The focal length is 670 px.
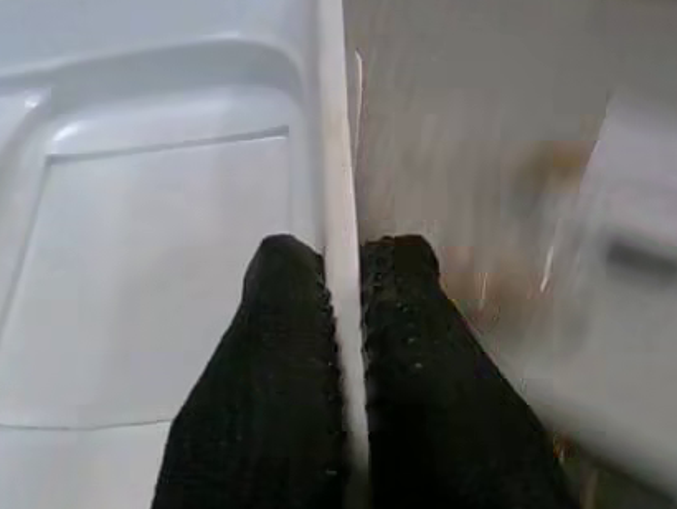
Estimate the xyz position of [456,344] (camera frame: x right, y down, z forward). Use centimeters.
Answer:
(1.2, 0.9, 7.2)

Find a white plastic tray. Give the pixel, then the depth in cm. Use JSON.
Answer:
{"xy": [126, 220], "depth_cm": 15.7}

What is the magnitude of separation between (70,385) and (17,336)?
20mm

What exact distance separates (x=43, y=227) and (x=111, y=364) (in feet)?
0.156

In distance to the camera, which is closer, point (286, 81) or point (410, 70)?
point (286, 81)

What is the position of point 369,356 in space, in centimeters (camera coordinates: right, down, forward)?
(0.3, 1.1, 7.6)

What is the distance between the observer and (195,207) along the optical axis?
0.507 ft

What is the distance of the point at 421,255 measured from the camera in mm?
87

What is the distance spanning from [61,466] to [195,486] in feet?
0.263

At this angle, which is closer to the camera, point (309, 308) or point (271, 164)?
point (309, 308)

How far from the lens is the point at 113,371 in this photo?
0.135m

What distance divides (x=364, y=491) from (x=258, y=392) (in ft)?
0.058

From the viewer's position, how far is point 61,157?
172 millimetres

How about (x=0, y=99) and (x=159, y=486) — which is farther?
(x=0, y=99)

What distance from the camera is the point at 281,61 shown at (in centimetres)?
15.9

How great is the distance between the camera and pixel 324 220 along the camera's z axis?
0.324ft

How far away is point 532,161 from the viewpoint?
13.23 inches

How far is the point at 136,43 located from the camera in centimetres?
15.9
